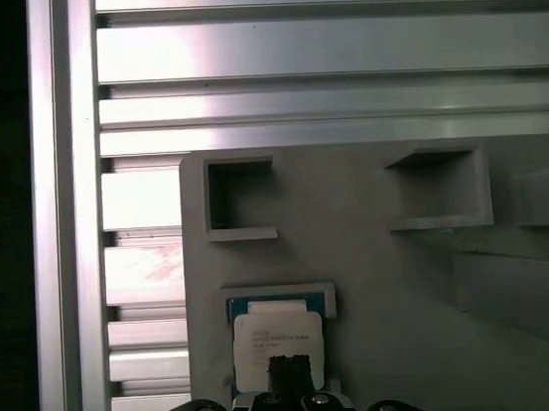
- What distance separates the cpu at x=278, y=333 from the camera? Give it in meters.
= 0.186
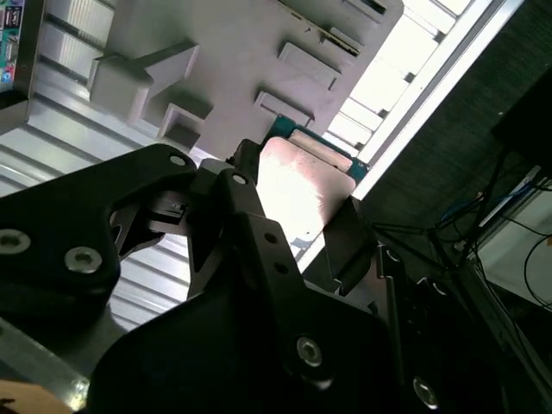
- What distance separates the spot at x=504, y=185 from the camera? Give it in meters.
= 1.229
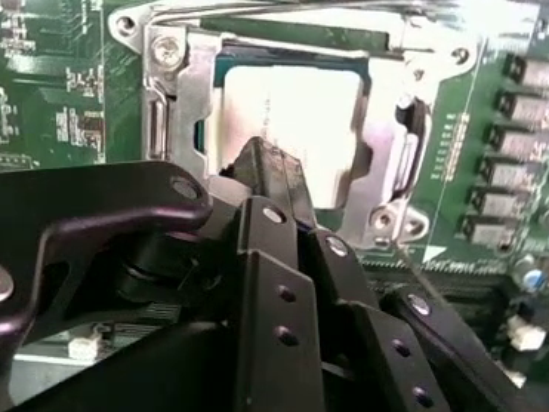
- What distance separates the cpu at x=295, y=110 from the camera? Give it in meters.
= 0.168
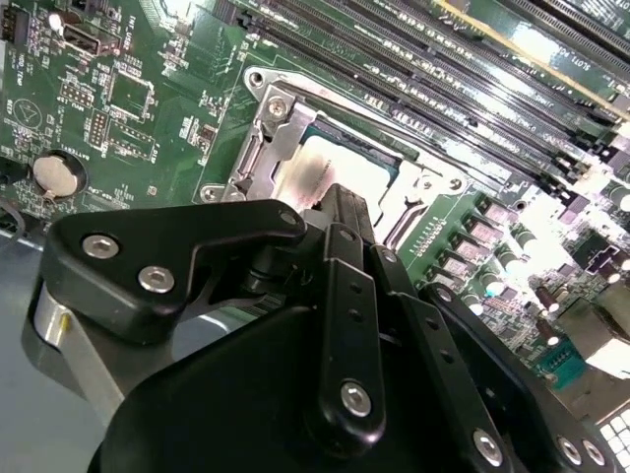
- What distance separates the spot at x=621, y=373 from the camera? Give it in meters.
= 0.178
